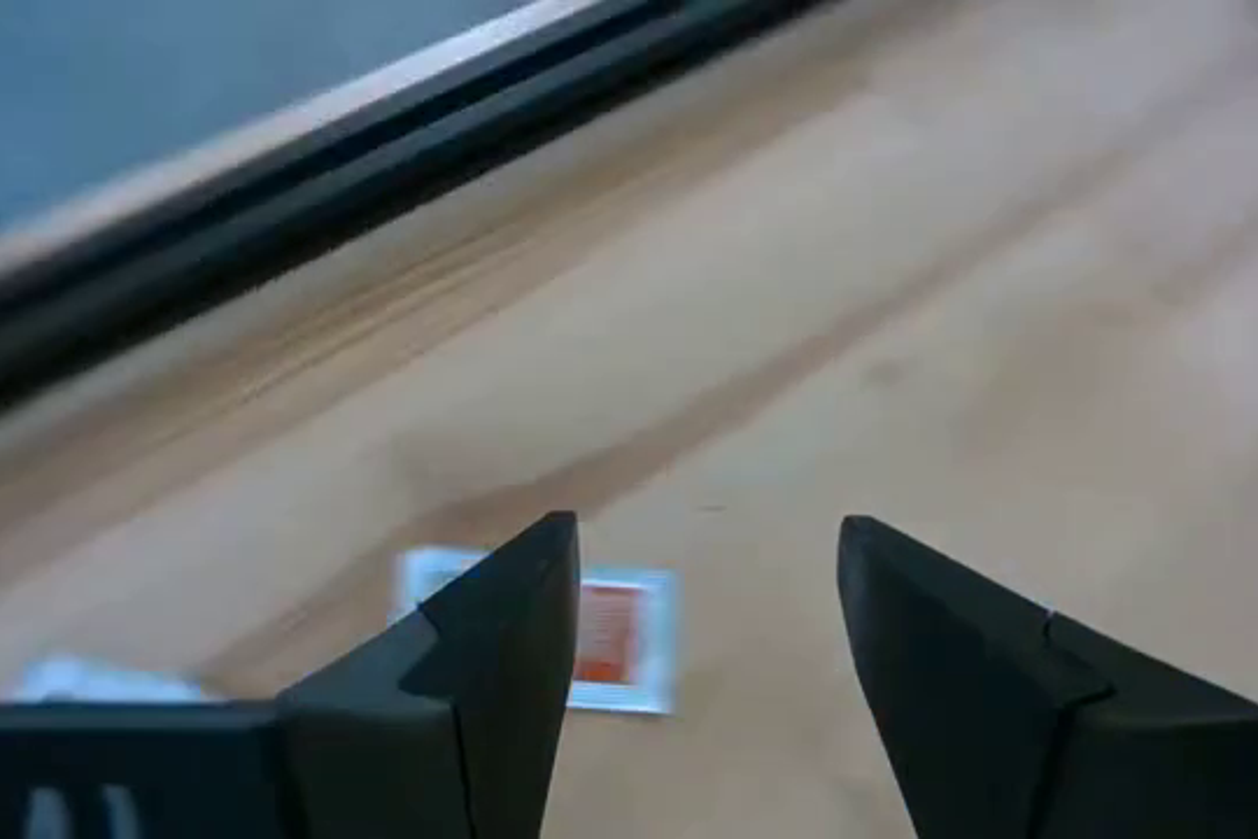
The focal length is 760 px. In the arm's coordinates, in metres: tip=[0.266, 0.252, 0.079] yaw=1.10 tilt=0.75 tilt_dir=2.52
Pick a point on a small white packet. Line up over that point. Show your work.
Small white packet: at (66, 679)
Spot straight below the gripper: (651, 627)
Offset right in the image ≈ -0.125 m
Offset up in the image ≈ -0.013 m
Image right, in the arm's axes = (cos(yaw), sin(yaw)) = (cos(1.10), sin(1.10)) = (0.454, 0.891)
Image up, in the arm's axes = (-sin(yaw), cos(yaw)) = (-0.891, 0.454)
Move = offset right * image right + offset up * image up = -0.125 * (0.454, 0.891) + (-0.013) * (-0.891, 0.454) = (-0.045, -0.117) m
New position = tip + move = (0.266, 0.252) + (-0.045, -0.117) = (0.221, 0.135) m
Length of the move = sqrt((-0.045)^2 + (-0.117)^2) = 0.125 m
Lined up already (within 0.02 m)? 0.125 >= 0.02, so no
